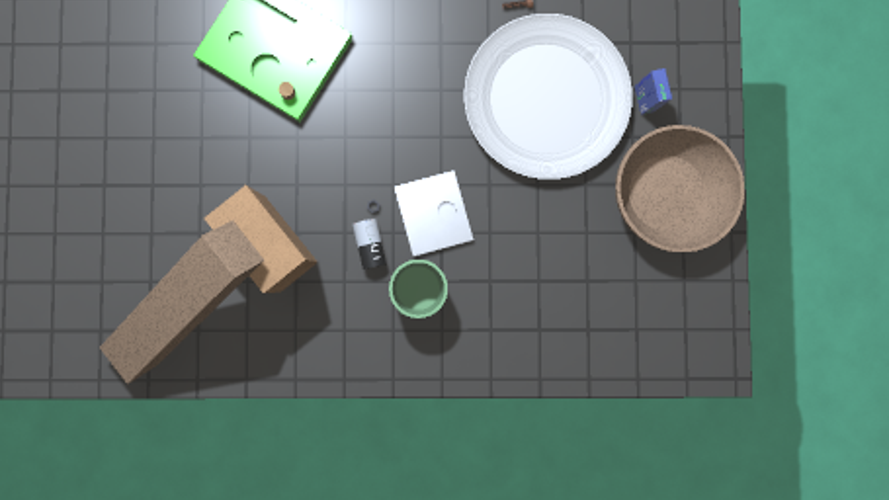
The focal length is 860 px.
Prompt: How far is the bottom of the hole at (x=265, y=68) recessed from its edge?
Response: roughly 0.011 m

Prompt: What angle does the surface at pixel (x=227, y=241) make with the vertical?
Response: roughly 36°

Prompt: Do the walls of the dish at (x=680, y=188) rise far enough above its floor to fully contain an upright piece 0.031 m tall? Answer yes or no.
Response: yes

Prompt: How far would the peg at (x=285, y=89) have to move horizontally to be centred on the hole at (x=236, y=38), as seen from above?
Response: roughly 0.082 m

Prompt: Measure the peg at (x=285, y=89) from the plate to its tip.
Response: roughly 0.019 m

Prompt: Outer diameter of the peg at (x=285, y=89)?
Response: roughly 0.016 m

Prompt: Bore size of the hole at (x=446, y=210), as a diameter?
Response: roughly 0.020 m

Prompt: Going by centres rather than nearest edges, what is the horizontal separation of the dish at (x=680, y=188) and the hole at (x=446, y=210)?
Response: roughly 0.239 m

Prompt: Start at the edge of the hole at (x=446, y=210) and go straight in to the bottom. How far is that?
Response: roughly 0.004 m

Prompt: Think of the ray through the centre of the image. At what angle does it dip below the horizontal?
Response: roughly 87°

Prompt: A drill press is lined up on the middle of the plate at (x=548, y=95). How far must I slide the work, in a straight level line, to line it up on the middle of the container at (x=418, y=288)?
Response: roughly 0.248 m

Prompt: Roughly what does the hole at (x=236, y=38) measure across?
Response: roughly 0.017 m

